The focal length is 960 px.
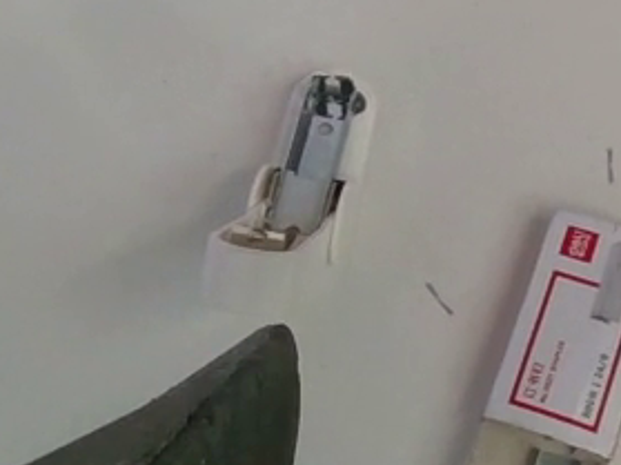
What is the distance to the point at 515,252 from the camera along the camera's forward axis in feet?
0.964

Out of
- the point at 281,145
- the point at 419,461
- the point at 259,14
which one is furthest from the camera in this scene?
the point at 259,14

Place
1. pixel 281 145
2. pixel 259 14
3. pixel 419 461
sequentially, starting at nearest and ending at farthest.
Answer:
1. pixel 419 461
2. pixel 281 145
3. pixel 259 14

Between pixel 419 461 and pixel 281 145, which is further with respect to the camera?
pixel 281 145

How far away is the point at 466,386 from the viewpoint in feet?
0.921

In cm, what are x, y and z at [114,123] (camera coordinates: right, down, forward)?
(-5.9, -3.4, 32.1)

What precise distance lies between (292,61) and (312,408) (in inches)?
4.51

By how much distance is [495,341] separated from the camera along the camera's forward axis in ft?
0.934

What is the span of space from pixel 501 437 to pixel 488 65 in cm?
12.4

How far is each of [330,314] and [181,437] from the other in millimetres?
191

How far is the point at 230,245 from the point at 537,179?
117 mm

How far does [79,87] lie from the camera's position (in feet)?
1.071

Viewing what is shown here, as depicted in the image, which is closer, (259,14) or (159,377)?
(159,377)

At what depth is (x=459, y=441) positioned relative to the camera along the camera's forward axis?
0.902 ft

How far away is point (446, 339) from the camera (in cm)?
28.6

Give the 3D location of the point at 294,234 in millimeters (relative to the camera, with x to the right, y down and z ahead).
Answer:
(-3, 1, 278)

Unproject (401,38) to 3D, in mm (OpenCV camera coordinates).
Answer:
(31, -65, 323)

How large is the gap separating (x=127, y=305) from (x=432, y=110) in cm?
11.1

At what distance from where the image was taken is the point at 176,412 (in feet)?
0.366

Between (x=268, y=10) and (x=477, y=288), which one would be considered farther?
(x=268, y=10)

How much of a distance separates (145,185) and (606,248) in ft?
0.467

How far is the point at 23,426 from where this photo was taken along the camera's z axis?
290 mm

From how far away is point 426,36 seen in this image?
323mm
